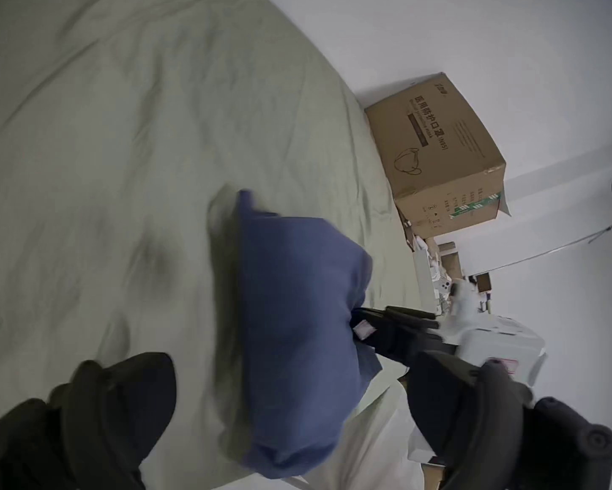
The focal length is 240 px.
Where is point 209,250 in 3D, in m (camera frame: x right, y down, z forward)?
(-0.074, 0.004, 0.174)

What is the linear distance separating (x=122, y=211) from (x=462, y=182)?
1016 millimetres

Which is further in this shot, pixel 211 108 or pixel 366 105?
pixel 366 105

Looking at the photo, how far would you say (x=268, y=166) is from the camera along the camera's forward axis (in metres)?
0.265

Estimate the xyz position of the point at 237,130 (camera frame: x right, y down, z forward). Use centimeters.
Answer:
(-7.3, -12.6, 23.6)

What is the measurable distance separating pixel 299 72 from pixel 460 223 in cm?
109.2

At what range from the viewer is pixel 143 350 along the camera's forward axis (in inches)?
4.46

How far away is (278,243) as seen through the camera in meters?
0.176

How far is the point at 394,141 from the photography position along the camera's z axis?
99.2cm

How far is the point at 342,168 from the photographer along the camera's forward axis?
0.474 meters

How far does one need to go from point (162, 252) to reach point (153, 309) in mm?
39

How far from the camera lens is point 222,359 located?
0.158 meters

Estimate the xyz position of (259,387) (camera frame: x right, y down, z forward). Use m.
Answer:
(-0.033, 0.105, 0.154)

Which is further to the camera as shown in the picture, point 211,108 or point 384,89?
point 384,89

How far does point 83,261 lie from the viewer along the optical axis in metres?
0.096

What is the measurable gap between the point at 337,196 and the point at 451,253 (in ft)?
5.752

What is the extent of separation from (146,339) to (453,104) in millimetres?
1276

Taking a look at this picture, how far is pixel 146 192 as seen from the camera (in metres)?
0.140

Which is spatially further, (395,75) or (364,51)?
(395,75)

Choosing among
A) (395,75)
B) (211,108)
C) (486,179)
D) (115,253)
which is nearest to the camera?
(115,253)

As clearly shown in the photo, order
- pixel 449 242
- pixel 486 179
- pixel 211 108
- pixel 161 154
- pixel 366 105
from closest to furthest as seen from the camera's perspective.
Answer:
pixel 161 154, pixel 211 108, pixel 486 179, pixel 366 105, pixel 449 242

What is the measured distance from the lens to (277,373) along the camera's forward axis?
15.4 cm

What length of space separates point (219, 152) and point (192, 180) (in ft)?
0.162
